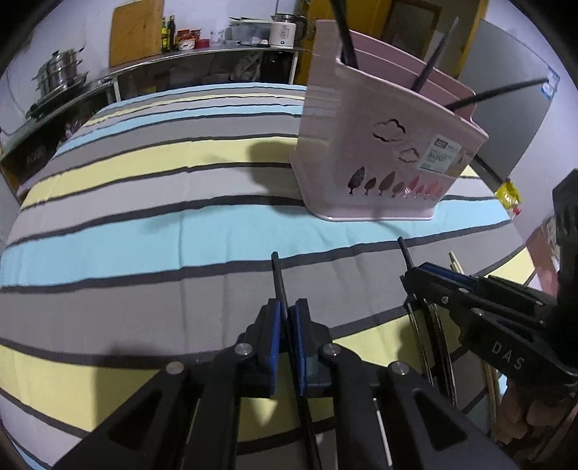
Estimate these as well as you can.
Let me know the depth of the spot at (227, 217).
0.150 metres.

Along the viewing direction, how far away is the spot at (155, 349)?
0.096 metres.

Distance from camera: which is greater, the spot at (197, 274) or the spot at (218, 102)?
The spot at (218, 102).

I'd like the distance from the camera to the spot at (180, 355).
0.097 metres.

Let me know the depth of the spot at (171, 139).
0.194 metres.

